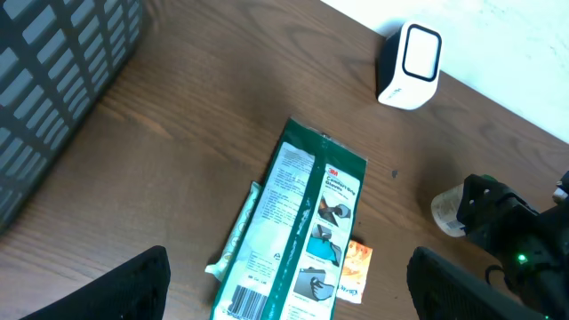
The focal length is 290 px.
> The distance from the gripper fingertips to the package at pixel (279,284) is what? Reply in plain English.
Distance is 10.0 inches.
